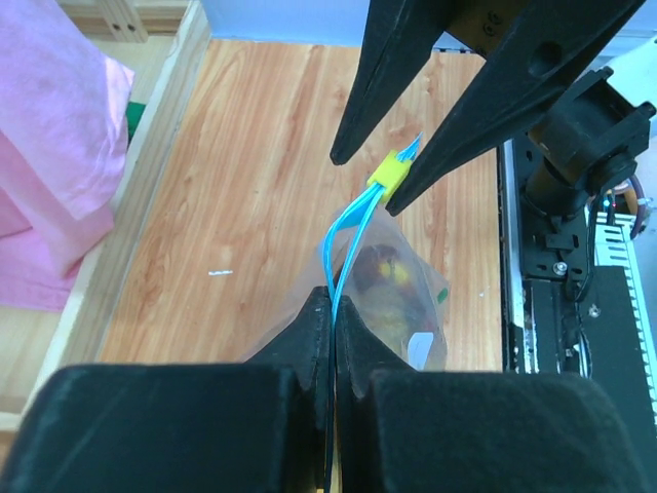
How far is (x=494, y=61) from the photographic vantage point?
4.71 inches

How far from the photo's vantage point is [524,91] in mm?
119

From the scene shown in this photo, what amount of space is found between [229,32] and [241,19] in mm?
38

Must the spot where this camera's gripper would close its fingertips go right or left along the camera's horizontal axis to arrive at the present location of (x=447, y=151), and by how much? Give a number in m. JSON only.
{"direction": "right", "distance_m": 0.040}

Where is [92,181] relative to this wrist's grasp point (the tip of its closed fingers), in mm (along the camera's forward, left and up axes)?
(106, 155, 63)

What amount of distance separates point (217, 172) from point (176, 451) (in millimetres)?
495

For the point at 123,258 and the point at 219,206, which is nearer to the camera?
the point at 123,258

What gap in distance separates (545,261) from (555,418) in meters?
0.431

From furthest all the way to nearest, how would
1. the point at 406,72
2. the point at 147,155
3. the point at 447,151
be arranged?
the point at 147,155 > the point at 406,72 > the point at 447,151

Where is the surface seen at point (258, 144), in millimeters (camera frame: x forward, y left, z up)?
(510, 98, 135)

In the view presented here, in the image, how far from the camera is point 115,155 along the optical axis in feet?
0.873

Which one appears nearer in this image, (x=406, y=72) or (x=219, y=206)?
(x=406, y=72)

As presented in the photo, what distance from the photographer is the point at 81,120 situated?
238 mm

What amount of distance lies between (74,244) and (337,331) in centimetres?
35.3

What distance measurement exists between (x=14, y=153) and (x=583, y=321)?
495 mm

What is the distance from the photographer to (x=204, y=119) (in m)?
0.533

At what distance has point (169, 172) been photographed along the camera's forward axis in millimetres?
496

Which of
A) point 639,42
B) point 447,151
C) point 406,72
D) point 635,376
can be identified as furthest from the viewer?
point 639,42

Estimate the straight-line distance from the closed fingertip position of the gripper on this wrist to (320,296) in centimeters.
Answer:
1.8

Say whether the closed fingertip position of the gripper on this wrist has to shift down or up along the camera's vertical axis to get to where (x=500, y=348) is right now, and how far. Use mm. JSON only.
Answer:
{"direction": "down", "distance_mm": 76}

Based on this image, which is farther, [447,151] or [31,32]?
[31,32]

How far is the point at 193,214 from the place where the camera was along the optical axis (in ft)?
1.532

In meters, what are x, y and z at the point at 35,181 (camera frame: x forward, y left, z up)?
(0.294, 0.222, 0.051)

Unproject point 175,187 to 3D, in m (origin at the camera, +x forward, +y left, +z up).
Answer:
(0.485, 0.194, 0.076)

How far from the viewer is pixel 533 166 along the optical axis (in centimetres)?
46.5

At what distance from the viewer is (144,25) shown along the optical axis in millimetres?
592

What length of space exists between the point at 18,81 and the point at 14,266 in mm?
312
